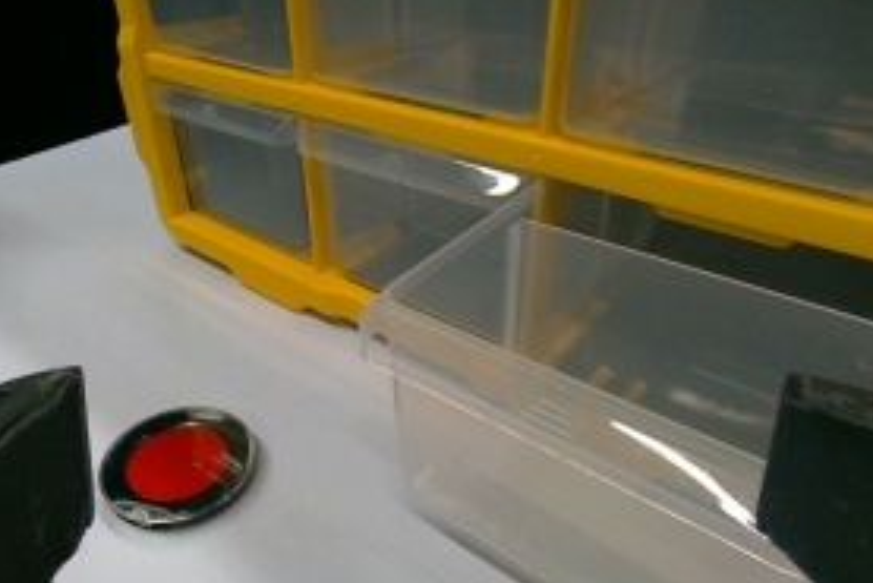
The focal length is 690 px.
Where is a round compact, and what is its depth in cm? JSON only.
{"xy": [178, 467], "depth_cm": 27.2}
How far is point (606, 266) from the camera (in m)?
0.212
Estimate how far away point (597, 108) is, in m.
0.216
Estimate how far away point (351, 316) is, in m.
0.343
